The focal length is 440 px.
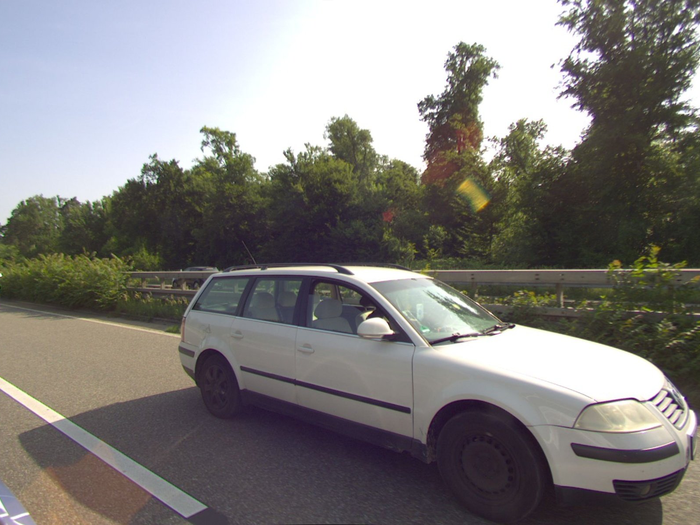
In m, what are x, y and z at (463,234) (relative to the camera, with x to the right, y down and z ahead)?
(11.04, -2.69, 42.99)

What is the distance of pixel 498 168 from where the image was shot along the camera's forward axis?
136ft

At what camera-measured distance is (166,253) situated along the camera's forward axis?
215 feet

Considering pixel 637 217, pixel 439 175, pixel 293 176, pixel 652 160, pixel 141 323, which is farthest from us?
pixel 439 175

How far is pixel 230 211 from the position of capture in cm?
5534

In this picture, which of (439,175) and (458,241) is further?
(439,175)

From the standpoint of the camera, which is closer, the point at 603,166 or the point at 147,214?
the point at 603,166

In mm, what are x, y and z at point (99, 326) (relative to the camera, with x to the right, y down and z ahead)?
(-6515, 1623, 11070)

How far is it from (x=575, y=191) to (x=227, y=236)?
36793 millimetres

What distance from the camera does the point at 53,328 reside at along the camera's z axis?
36.0 feet

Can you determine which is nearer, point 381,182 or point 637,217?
point 637,217

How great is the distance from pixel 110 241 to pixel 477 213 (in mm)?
63333

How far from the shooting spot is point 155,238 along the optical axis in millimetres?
58322

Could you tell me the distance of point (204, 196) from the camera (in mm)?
61624

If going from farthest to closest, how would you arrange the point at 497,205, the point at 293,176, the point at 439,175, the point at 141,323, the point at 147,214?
the point at 147,214 > the point at 439,175 > the point at 293,176 > the point at 497,205 > the point at 141,323

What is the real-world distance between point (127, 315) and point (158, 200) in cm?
5126

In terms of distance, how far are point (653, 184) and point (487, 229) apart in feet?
47.4

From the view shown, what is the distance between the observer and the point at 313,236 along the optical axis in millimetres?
45679

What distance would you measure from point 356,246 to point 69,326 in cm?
3170

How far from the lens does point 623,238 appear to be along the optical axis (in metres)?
29.1

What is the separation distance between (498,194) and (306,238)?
19.5 metres

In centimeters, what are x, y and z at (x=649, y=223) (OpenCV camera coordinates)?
(1959, -247, 2951)

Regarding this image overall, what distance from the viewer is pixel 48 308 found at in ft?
57.5
